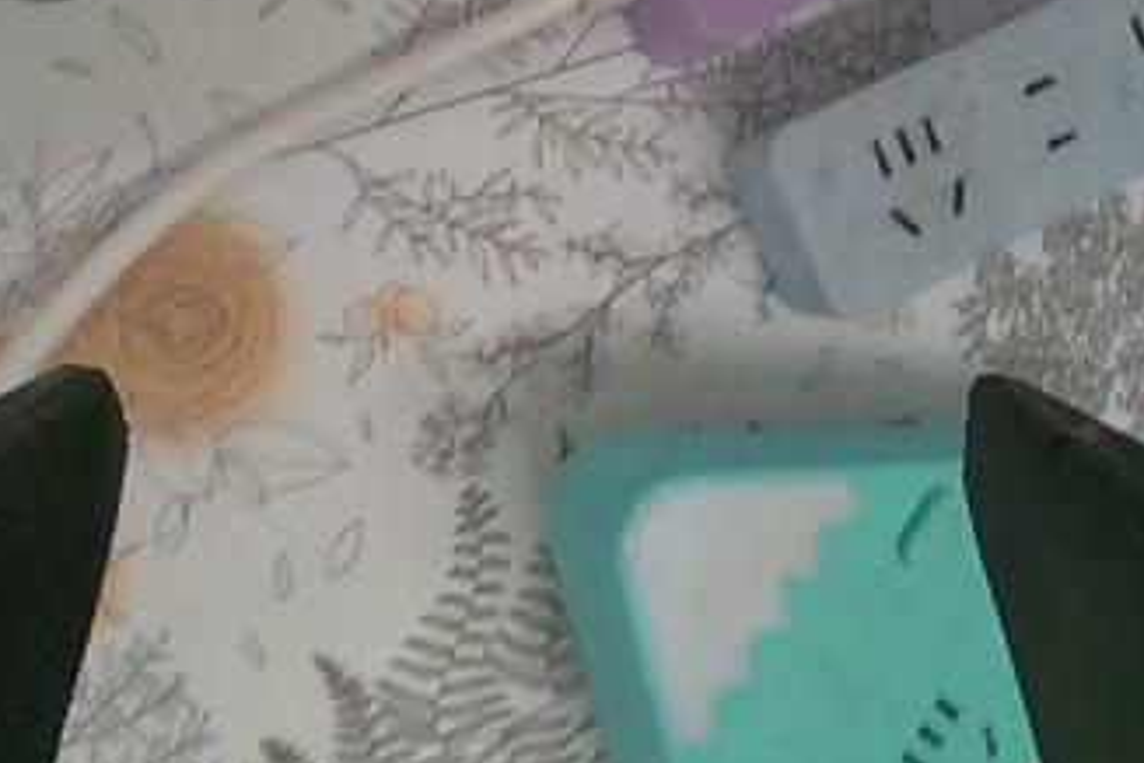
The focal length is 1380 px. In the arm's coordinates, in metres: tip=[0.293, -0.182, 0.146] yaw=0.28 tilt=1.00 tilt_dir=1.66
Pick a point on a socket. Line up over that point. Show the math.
Socket: pixel (953, 155)
Going straight down, the gripper lands at: (360, 385)
Error right in the picture ≈ 0.120 m
Error up in the picture ≈ 0.048 m
Picture right, in the arm's axes = (cos(yaw), sin(yaw)) = (cos(0.28), sin(0.28)) = (0.961, 0.276)
Picture up, in the arm's axes = (-sin(yaw), cos(yaw)) = (-0.276, 0.961)
Move = error right × picture right + error up × picture up = 0.120 × (0.961, 0.276) + 0.048 × (-0.276, 0.961) = (0.102, 0.079) m
Target = tip + move = (0.293, -0.182) + (0.102, 0.079) = (0.395, -0.103) m
Distance to move = √(0.102² + 0.079²) = 0.129 m
Lined up before moving (within 0.02 m)? 0.129 ≥ 0.02, so no
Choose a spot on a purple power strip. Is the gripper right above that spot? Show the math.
Purple power strip: pixel (697, 5)
Going straight down, the gripper lands at: (360, 385)
Error right in the picture ≈ 0.061 m
Error up in the picture ≈ 0.075 m
Picture right, in the arm's axes = (cos(yaw), sin(yaw)) = (cos(0.28), sin(0.28)) = (0.961, 0.276)
Picture up, in the arm's axes = (-sin(yaw), cos(yaw)) = (-0.276, 0.961)
Move = error right × picture right + error up × picture up = 0.061 × (0.961, 0.276) + 0.075 × (-0.276, 0.961) = (0.038, 0.089) m
Target = tip + move = (0.293, -0.182) + (0.038, 0.089) = (0.331, -0.093) m
Distance to move = √(0.038² + 0.089²) = 0.097 m
Lined up (within 0.02 m)? 0.097 ≥ 0.02, so no
